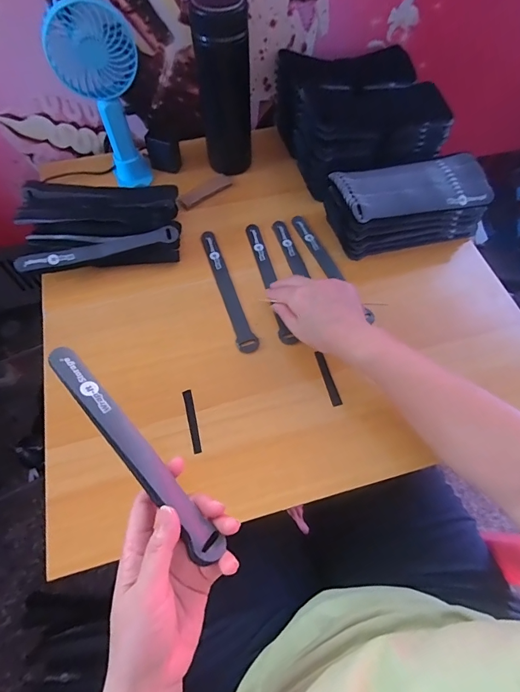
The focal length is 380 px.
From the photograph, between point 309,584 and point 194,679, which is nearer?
point 194,679

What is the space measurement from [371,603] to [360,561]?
2.79 inches

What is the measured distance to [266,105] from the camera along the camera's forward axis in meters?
0.69

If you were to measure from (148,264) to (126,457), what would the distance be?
0.32 meters

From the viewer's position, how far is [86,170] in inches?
25.25

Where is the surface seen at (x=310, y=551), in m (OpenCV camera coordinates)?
(0.059, 0.241, 0.442)

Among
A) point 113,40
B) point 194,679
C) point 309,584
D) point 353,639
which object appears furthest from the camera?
point 113,40

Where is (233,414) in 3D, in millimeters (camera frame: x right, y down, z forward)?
(-30, 78, 427)

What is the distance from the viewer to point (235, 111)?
563 mm

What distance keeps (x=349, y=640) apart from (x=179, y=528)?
199 millimetres

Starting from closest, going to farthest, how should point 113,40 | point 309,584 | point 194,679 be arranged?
point 194,679
point 309,584
point 113,40

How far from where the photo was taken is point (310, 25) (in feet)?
2.03

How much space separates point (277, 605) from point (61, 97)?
77.6 cm

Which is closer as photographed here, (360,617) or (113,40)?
(360,617)

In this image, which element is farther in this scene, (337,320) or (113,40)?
(113,40)

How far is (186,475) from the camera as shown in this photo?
1.269 feet

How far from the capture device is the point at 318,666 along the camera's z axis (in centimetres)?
32.0

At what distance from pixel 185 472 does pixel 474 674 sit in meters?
0.27

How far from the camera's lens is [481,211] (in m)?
0.53

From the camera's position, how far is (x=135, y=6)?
529 mm

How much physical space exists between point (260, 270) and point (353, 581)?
1.305 ft

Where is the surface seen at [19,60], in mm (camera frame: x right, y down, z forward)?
(-348, -414, 546)

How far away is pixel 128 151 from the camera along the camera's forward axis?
23.36 inches
